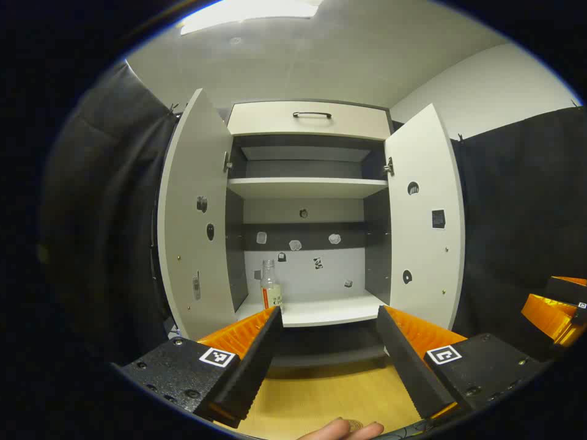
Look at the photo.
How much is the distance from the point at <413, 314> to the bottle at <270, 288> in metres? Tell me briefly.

~0.387 m

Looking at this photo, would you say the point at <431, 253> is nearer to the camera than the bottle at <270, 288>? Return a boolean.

true

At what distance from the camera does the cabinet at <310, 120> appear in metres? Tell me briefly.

About 0.510 m from the camera.

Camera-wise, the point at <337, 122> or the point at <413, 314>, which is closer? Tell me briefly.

Pretty sure it's the point at <413, 314>.

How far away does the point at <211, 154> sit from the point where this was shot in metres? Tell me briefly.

Its depth is about 0.387 m.

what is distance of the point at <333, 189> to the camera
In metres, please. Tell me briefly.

It's roughly 0.602 m from the lens.

